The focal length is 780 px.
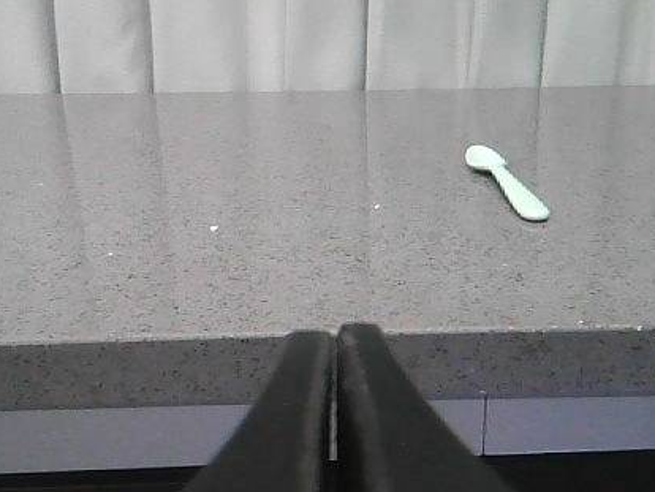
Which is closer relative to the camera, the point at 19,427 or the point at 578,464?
the point at 19,427

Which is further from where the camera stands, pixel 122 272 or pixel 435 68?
pixel 435 68

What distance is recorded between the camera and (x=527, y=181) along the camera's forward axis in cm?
65.8

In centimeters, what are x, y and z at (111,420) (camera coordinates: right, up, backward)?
(-11.8, -9.5, -44.5)

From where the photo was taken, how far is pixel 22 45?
3.237 feet

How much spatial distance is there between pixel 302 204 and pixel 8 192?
244mm

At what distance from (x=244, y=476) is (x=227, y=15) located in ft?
3.167

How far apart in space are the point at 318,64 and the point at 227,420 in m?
0.651

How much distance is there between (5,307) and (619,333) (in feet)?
1.109

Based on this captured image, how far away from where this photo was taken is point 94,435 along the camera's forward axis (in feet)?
1.473

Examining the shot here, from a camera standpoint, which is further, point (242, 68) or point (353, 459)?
point (242, 68)

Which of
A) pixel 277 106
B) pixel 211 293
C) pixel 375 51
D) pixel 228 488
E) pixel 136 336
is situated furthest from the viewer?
pixel 375 51

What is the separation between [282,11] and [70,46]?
27.1cm

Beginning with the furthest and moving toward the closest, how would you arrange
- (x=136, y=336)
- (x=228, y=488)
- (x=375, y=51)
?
(x=375, y=51) > (x=136, y=336) > (x=228, y=488)

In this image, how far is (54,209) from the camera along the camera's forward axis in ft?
1.993

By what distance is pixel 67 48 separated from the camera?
38.88 inches

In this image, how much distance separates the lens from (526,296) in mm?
458

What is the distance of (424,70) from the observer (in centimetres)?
101.5

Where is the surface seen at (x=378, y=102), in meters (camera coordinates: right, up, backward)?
(0.062, 0.173, -0.944)

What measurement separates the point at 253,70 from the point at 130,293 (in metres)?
0.603

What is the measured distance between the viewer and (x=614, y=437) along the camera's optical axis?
0.464 m

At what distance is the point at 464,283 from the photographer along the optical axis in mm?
475

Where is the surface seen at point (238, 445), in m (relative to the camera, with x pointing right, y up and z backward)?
(-0.010, -0.021, -0.087)
